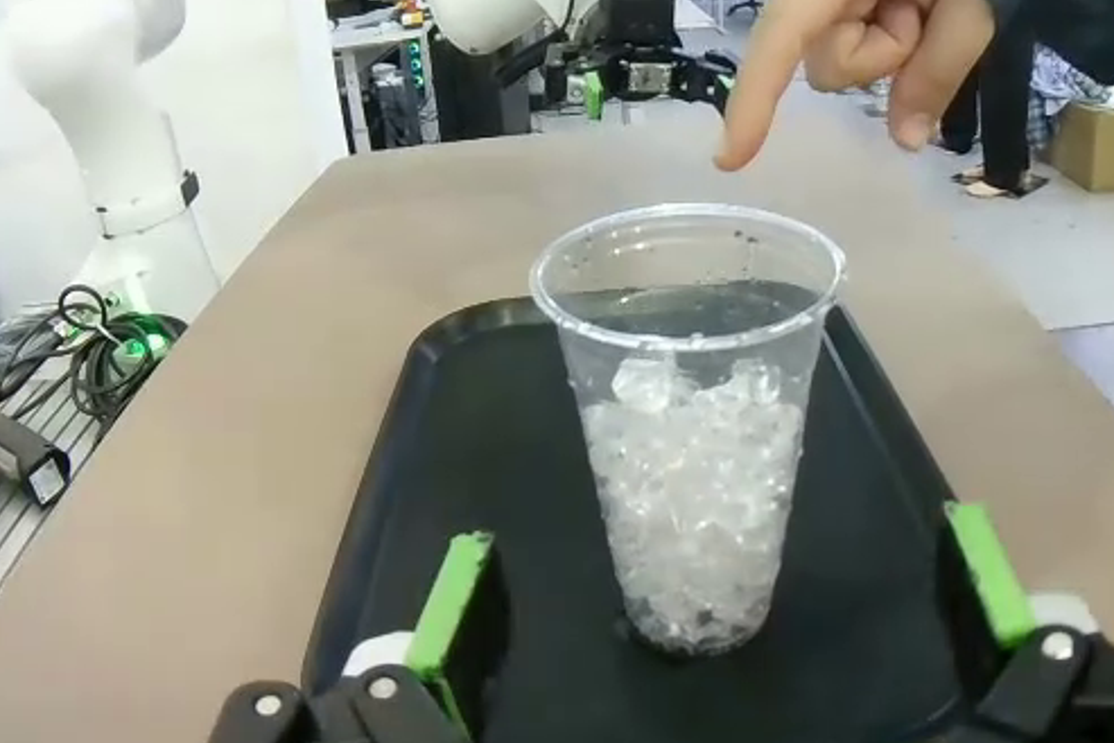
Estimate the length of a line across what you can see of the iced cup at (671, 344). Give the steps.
True size: about 13.5 cm
Edges: (620, 585), (702, 205)
Apparent size = sqrt((702 - 620)^2 + (585 - 205)^2) = 389 px
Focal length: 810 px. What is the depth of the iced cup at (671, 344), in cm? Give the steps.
Distance = focal length * true size / apparent size = 810 * 13.5 / 389 = 28.1 cm
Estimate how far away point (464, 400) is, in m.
0.44
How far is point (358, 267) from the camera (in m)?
0.61
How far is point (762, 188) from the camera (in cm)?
72.3
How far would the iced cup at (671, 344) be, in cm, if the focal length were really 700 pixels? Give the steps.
Distance = focal length * true size / apparent size = 700 * 13.5 / 389 = 24.3 cm
